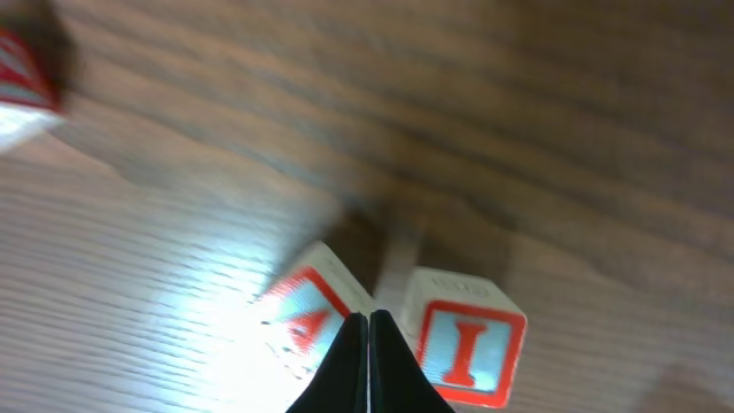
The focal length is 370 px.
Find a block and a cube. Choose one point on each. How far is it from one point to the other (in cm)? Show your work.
Block: pixel (317, 294), depth ≈ 11.4 cm
Cube: pixel (29, 101), depth ≈ 11.4 cm
Gap in the image plane ≈ 10.7 cm
Depth gap = 11.4 - 11.4 = 0.0 cm
Distance = √(gap in the image plane² + depth gap²) = √(10.7² + 0.0²) = 10.7 cm
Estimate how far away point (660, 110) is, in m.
0.13
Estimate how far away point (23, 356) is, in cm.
13.7
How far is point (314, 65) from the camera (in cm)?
12.5
